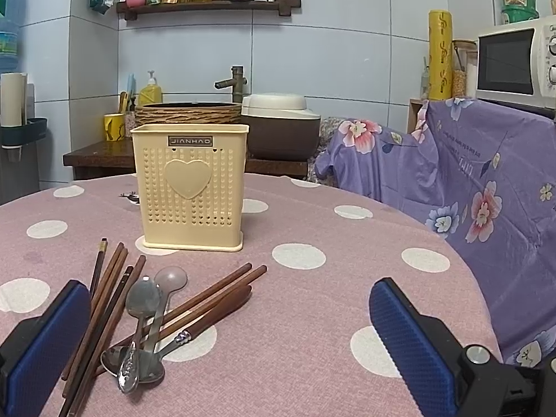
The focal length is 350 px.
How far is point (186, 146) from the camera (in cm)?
40.3
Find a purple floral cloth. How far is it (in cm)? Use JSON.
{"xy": [512, 197], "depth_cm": 57.7}
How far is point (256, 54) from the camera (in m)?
1.36
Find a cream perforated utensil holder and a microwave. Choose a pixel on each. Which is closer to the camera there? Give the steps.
Cream perforated utensil holder: at (190, 169), depth ≈ 41.1 cm
Microwave: at (506, 72), depth ≈ 74.3 cm
Compare the depths: 41.1 < 74.3
Closer: cream perforated utensil holder
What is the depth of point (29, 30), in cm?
102.3
